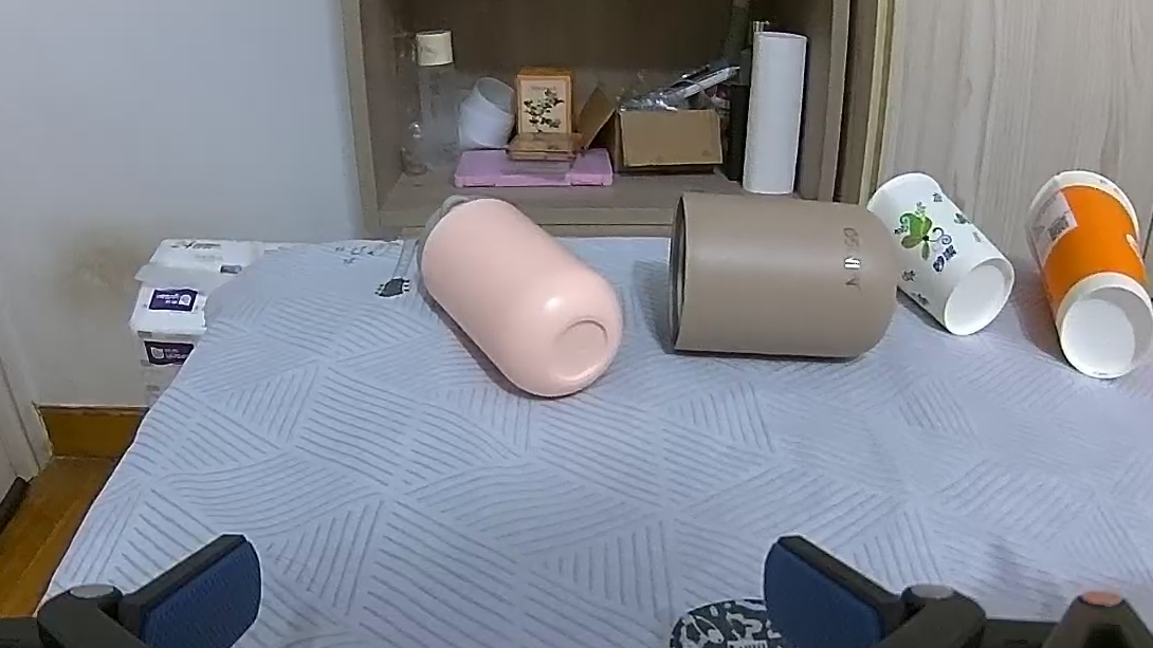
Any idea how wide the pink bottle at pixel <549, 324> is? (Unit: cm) 5.7 cm wide.
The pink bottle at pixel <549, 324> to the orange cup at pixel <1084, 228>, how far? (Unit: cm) About 33.3 cm.
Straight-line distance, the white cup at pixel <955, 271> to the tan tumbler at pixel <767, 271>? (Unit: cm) Straight line: 13.0 cm.
